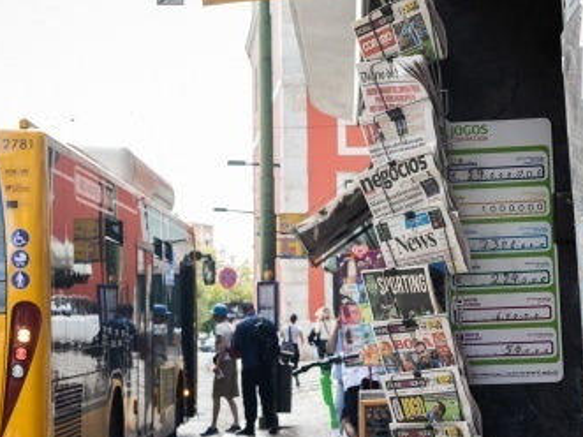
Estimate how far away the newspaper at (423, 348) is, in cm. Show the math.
Edge pixels: (375, 344), (454, 344)
Real size ≈ 34.0 cm
Size in pixels = 454 − 375 = 79 px
Focal length ≈ 1450 px
Depth = focal length × real size ÷ size in pixels = 1450 × 34.0 ÷ 79 = 624.1 cm
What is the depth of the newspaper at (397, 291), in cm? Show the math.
Edge pixels: (364, 297), (434, 290)
Real size ≈ 30.0 cm
Size in pixels = √((434 − 364)² + (297 − 290)²) = 70 px
Depth = focal length × real size ÷ size in pixels = 1450 × 30.0 ÷ 70 = 621.4 cm
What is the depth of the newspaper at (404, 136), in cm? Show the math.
Edge pixels: (365, 139), (436, 125)
Real size ≈ 30.9 cm
Size in pixels = √((436 − 365)² + (139 − 125)²) = 72 px
Depth = focal length × real size ÷ size in pixels = 1450 × 30.9 ÷ 72 = 622.3 cm
